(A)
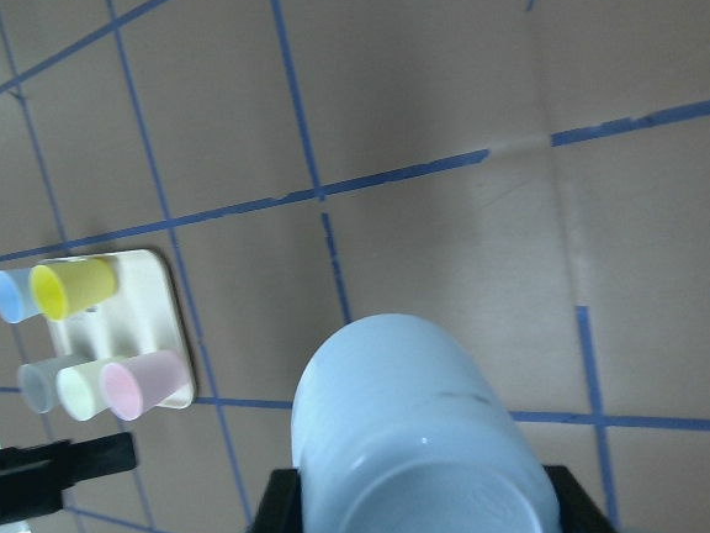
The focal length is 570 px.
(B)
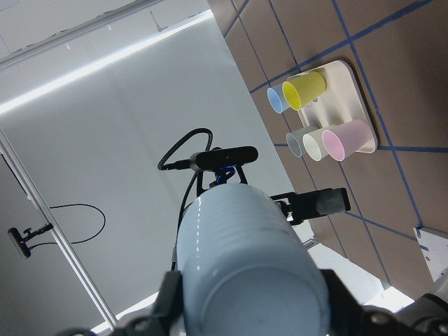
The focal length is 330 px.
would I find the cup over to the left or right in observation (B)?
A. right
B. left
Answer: A. right
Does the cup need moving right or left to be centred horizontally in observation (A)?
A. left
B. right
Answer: B. right
